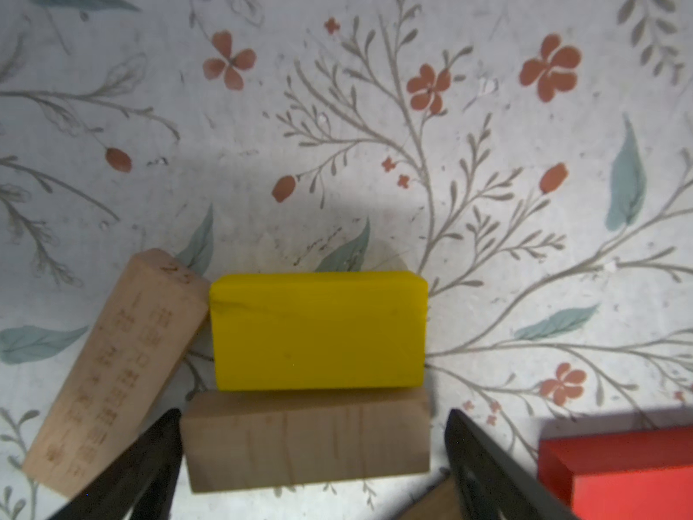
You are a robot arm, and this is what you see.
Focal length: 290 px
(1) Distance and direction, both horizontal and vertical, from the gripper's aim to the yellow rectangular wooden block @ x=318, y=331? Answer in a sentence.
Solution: Move 1 millimeter to the right and 35 millimeters up to align with the yellow rectangular wooden block @ x=318, y=331.
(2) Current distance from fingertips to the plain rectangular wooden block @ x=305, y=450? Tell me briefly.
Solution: Around 10 millimeters to the plain rectangular wooden block @ x=305, y=450.
